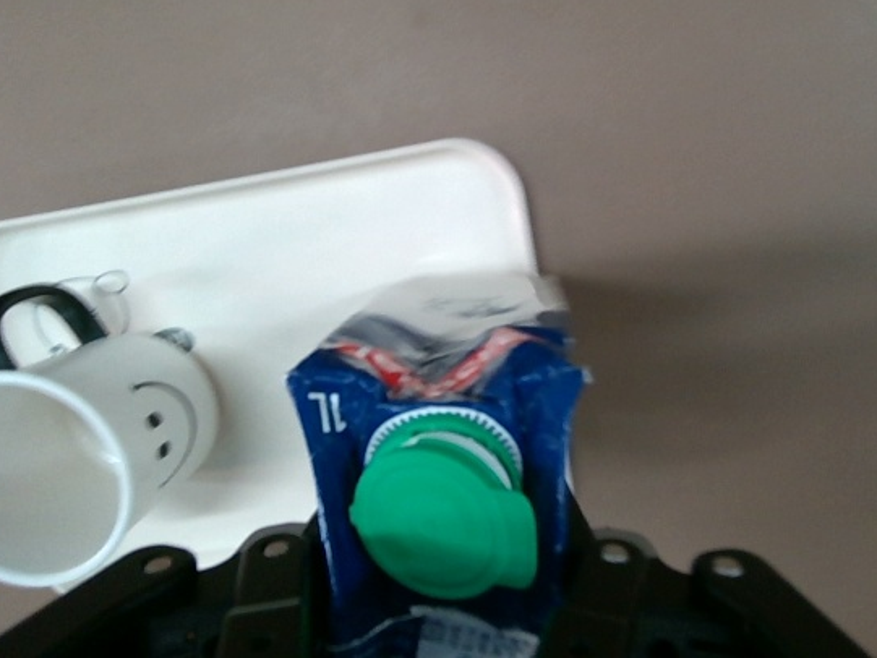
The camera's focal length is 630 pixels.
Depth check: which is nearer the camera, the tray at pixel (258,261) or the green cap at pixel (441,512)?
the green cap
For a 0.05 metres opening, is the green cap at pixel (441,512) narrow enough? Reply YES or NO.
YES
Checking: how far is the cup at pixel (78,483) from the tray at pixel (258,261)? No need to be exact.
around 13 centimetres
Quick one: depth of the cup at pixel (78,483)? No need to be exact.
around 29 centimetres
